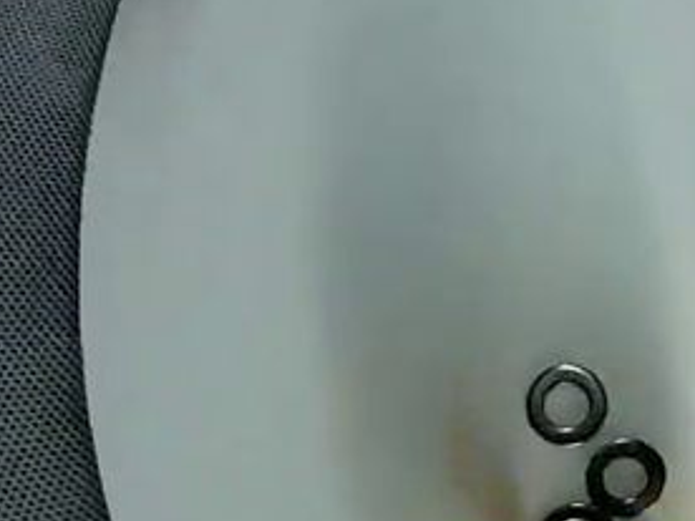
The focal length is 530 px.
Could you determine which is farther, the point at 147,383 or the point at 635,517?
the point at 147,383

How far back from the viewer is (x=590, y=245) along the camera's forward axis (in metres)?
0.119

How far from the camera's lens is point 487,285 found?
0.128 m

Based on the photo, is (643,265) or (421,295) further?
(421,295)

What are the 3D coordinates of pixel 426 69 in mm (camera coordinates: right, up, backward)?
(20, 56, -148)

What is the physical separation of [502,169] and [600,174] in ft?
0.083

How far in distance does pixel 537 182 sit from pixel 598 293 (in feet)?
0.107

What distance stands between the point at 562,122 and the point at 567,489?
9.5 cm

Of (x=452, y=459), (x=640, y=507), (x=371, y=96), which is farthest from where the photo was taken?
(x=371, y=96)

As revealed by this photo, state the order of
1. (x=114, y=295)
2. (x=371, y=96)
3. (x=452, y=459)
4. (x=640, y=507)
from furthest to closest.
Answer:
(x=114, y=295), (x=371, y=96), (x=452, y=459), (x=640, y=507)

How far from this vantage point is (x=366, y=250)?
0.143 m

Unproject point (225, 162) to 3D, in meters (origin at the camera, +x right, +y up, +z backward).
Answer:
(-0.042, 0.031, -0.171)

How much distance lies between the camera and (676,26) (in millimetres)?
121

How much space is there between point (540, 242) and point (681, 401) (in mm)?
53

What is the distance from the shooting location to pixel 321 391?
0.464 ft

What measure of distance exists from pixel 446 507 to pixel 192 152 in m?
0.137

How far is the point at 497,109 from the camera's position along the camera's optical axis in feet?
0.447

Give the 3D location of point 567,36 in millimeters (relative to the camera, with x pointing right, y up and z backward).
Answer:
(57, 66, -133)

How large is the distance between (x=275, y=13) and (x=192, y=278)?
9.4cm

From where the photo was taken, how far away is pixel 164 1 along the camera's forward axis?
21.1 centimetres

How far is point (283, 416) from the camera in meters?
0.145

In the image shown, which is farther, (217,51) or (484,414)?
(217,51)

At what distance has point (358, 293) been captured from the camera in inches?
5.58
